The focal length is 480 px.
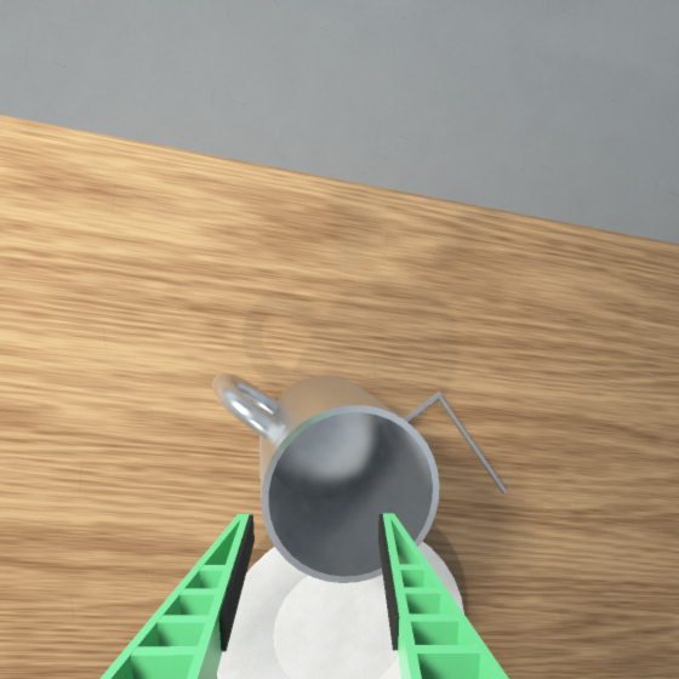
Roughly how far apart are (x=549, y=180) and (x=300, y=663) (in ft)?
3.438

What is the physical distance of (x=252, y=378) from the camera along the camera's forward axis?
287 mm

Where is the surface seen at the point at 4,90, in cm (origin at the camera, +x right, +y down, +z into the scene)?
(-59.8, -44.4, 86.5)

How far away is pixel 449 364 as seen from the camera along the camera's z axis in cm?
30.7

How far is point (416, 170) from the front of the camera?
100.1 cm

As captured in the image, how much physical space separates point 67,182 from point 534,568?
37.2cm

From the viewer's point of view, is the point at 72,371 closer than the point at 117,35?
Yes

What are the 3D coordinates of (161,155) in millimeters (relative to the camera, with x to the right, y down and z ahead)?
(-99, -102, 270)

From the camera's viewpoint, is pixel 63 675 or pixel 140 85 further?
pixel 140 85

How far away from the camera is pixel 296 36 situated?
944 millimetres

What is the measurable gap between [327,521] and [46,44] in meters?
1.019

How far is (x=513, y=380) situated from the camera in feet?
1.034

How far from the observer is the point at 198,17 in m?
0.912

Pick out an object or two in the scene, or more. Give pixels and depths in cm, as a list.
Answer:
- hex key [462,432]: 30.8 cm
- mug [334,472]: 29.4 cm
- plate [314,625]: 29.8 cm

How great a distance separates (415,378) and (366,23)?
3.051 ft

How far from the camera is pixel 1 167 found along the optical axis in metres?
0.257

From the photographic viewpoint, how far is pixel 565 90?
3.432 feet

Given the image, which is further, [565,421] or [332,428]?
[565,421]
